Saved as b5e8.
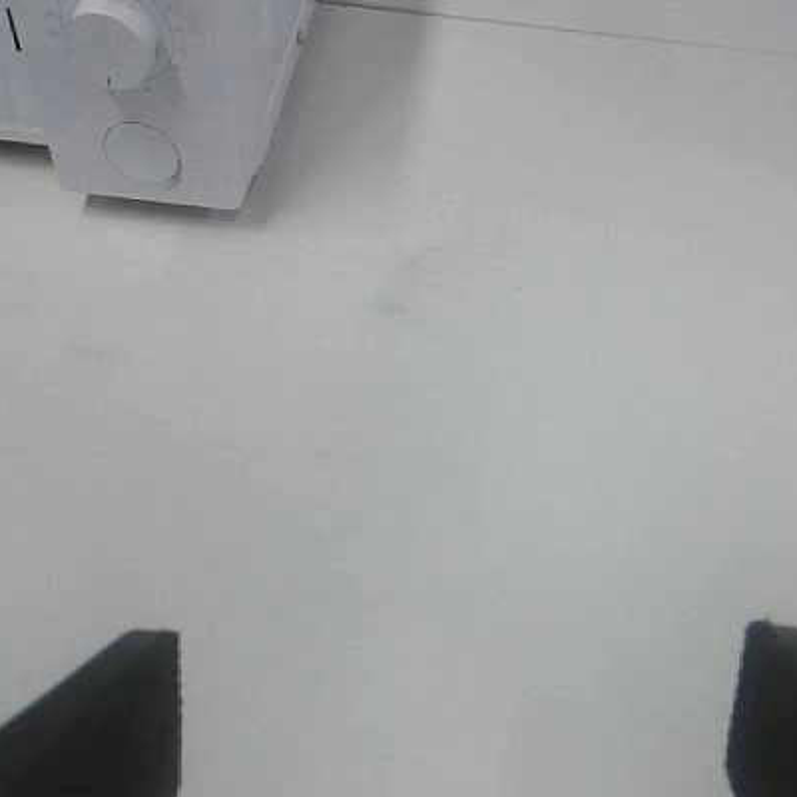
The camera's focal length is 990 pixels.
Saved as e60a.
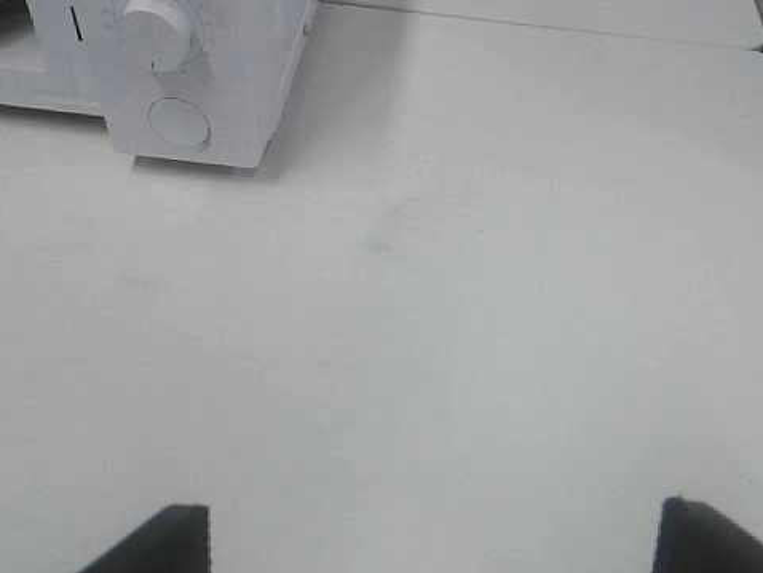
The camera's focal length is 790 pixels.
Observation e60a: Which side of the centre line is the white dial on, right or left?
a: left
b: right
a
